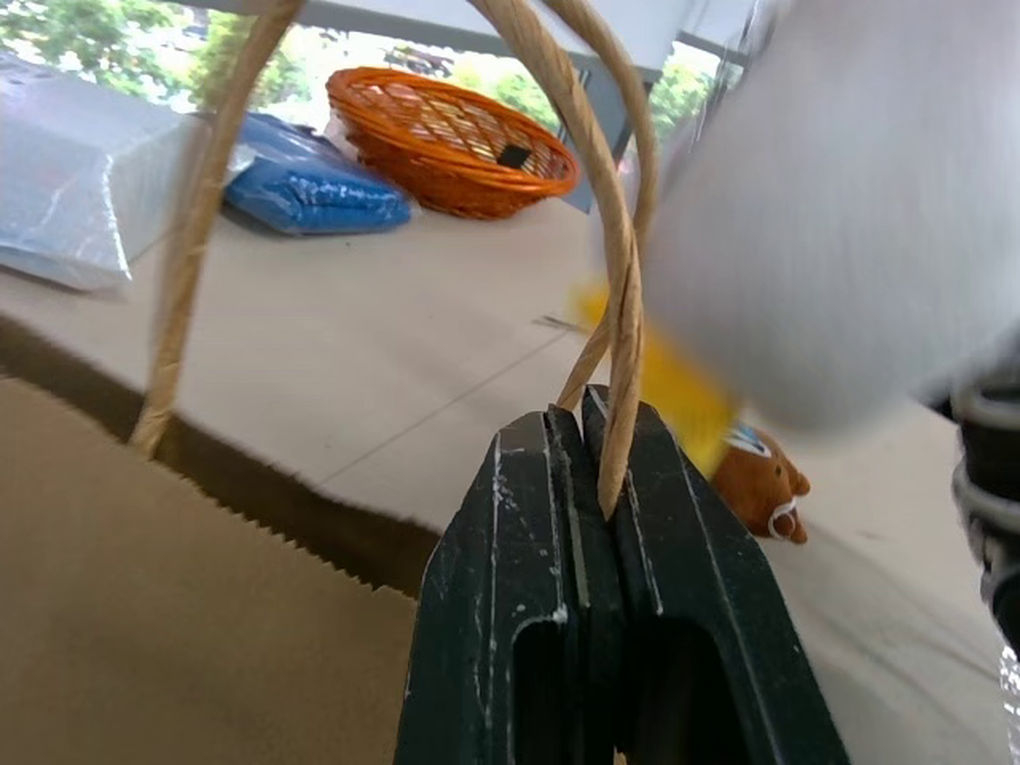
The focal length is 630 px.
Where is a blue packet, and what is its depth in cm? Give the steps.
Pixel: (309, 190)
Edges: (249, 165), (409, 219)
Span in pixels = sqrt((409 - 249)^2 + (219 - 165)^2) = 169 px
Actual span ≈ 13.6 cm
Distance = focal length * actual span / span in pixels = 630 * 13.6 / 169 = 50.7 cm
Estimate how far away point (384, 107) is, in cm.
67.9
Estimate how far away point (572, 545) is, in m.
0.063
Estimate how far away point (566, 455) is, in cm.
7.5
